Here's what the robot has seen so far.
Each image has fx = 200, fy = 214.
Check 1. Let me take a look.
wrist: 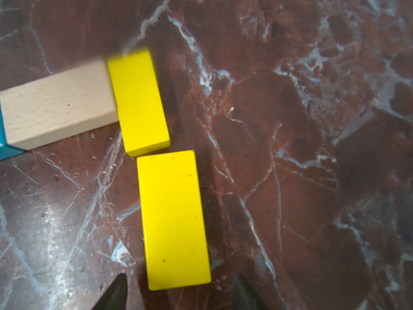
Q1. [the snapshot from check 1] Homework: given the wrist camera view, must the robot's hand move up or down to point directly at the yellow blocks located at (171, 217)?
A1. up

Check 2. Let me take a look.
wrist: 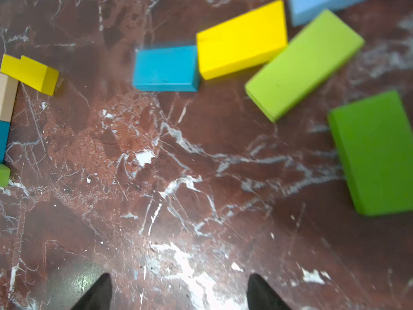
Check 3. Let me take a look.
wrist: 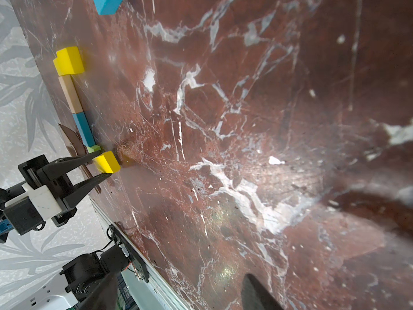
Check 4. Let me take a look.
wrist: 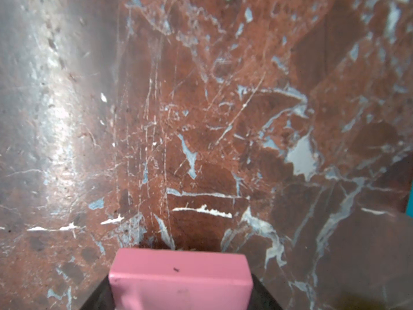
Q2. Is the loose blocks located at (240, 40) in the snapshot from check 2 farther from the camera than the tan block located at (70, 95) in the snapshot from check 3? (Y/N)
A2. N

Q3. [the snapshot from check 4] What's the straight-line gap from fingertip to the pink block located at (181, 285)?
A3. 0.015m

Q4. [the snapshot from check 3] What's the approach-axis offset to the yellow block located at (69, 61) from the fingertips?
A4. 0.233m

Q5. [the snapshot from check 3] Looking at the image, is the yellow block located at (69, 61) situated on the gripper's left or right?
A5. left

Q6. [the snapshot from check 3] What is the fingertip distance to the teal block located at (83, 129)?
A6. 0.345m

